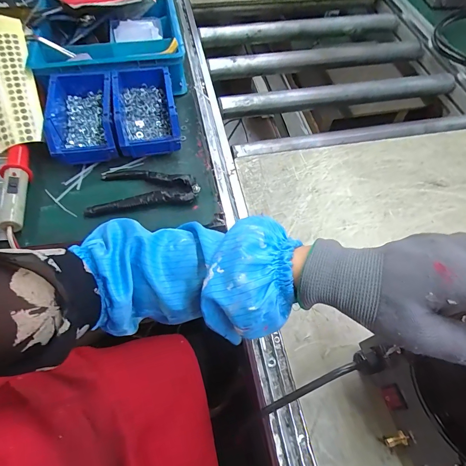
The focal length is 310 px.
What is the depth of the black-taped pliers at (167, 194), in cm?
50.4
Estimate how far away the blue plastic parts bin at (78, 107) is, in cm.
53.6
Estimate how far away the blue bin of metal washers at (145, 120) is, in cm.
55.2
